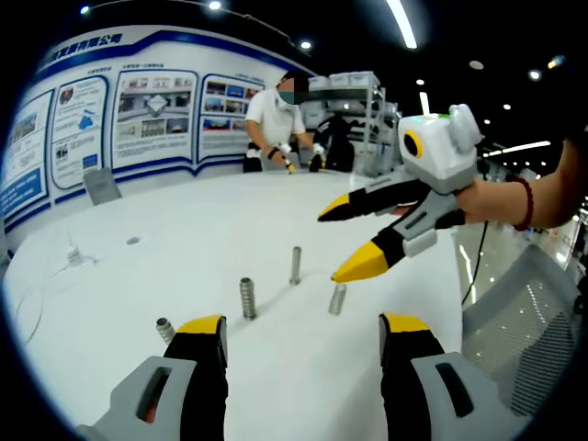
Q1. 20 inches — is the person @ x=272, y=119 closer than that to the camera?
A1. nope

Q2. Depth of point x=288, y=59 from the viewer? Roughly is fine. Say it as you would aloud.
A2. ninety-two inches

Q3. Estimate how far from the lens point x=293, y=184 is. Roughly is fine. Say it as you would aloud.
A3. thirty-nine inches

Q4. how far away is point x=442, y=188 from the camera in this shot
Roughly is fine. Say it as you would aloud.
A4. five inches

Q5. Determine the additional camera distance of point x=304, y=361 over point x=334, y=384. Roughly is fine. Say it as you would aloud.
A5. one inch

